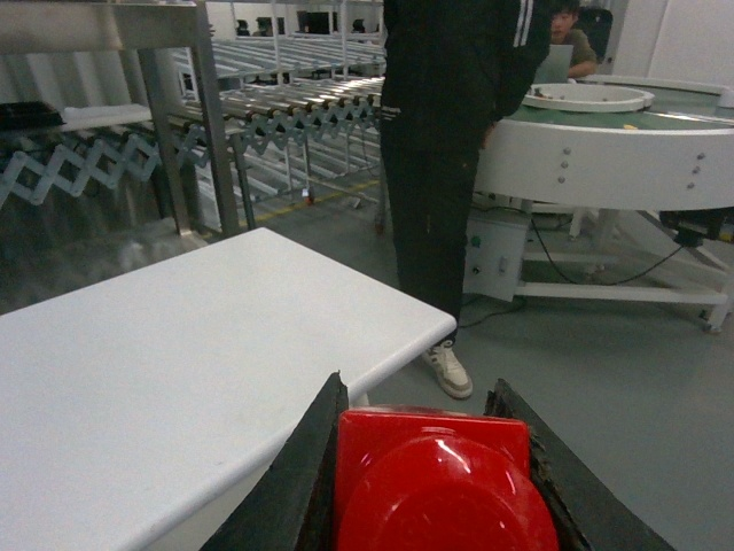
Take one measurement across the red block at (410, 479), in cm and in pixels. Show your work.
Actual size ≈ 3.1 cm
Edges: (335, 479), (531, 479)
Size in pixels = 531 − 335 = 196 px
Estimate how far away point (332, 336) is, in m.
0.61
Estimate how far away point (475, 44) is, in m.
1.25
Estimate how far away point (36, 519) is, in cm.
39.1
